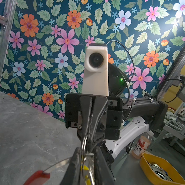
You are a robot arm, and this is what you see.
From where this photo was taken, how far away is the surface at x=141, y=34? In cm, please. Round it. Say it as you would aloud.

Sixty centimetres

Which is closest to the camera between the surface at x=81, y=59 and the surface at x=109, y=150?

The surface at x=109, y=150

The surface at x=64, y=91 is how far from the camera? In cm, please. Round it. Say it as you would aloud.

Seventy-one centimetres

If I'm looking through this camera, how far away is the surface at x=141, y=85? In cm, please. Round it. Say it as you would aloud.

Sixty-seven centimetres

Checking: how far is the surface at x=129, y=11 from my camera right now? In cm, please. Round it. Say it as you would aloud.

Fifty-eight centimetres

